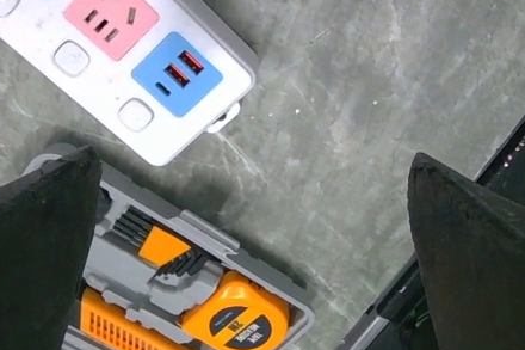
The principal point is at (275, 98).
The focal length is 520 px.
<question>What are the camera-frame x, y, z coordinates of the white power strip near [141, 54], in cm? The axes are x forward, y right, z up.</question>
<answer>(25.0, -6.5, 2.2)</answer>
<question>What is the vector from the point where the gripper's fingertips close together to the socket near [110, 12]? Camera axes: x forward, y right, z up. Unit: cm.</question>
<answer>(9.2, -7.1, 5.8)</answer>
